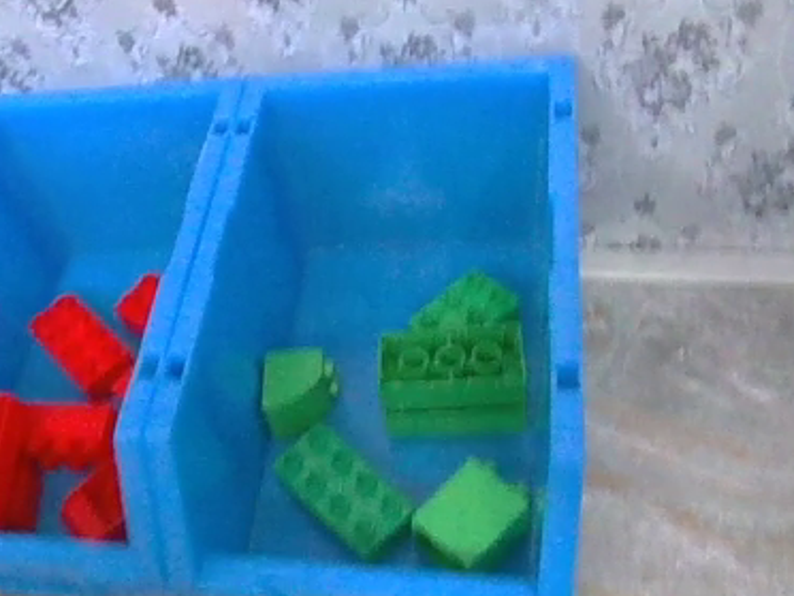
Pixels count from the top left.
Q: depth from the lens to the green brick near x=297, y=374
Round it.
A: Looks like 16 inches.
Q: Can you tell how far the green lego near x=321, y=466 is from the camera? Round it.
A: That's 15 inches.
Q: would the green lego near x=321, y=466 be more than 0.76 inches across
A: yes
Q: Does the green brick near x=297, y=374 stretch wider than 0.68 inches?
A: yes
